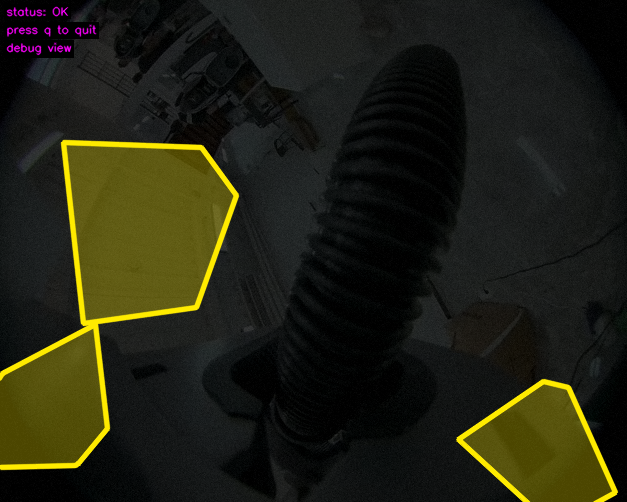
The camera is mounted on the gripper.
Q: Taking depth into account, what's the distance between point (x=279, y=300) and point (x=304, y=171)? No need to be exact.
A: Around 3.1 m
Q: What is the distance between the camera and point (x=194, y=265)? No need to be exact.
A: Around 1.9 m
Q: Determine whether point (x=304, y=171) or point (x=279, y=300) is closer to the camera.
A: Point (x=279, y=300)
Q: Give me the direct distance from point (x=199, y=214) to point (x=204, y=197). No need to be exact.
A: Around 1.0 m
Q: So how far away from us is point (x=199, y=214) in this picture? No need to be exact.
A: Around 2.3 m
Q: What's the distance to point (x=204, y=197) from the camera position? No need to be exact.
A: Around 2.9 m
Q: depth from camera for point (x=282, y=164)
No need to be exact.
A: Around 3.9 m
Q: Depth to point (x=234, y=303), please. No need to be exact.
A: Around 2.2 m
